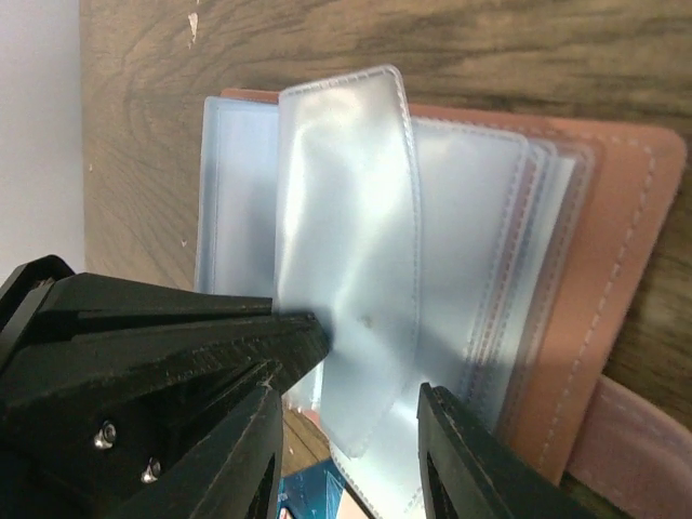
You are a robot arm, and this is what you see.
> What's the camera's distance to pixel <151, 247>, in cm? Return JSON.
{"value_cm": 29.4}
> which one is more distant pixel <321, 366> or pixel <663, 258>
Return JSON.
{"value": "pixel <321, 366>"}
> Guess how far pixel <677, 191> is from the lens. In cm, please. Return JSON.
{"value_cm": 6.5}
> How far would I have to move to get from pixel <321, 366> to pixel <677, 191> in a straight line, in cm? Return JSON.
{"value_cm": 9.8}
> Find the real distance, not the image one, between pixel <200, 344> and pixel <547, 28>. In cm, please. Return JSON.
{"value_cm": 10.5}
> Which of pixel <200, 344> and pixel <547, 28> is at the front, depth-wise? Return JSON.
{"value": "pixel <547, 28>"}
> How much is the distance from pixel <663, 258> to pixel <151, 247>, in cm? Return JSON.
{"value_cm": 29.4}
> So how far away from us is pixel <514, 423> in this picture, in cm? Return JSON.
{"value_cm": 8.6}
